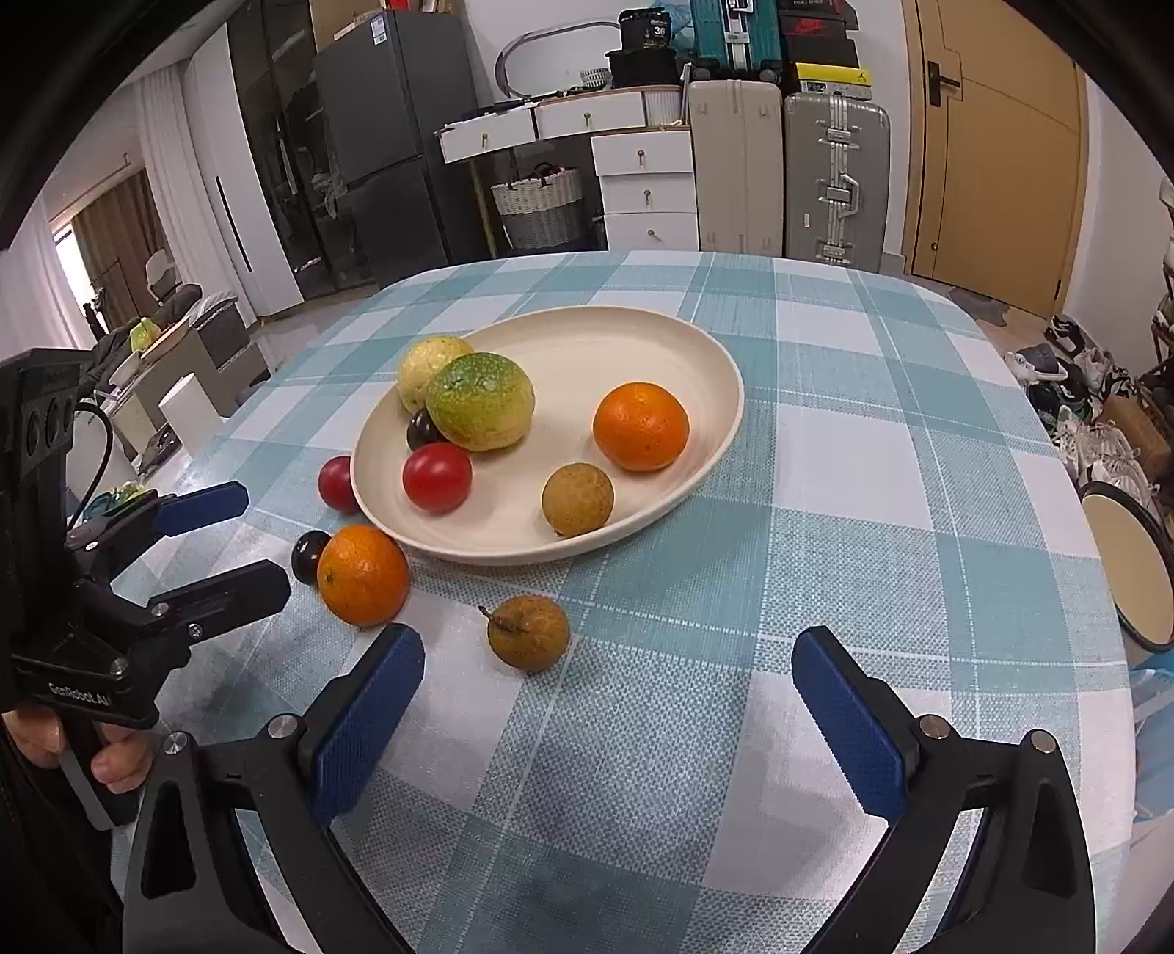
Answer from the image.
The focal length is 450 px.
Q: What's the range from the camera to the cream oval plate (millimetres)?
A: 228
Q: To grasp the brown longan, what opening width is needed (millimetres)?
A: 26
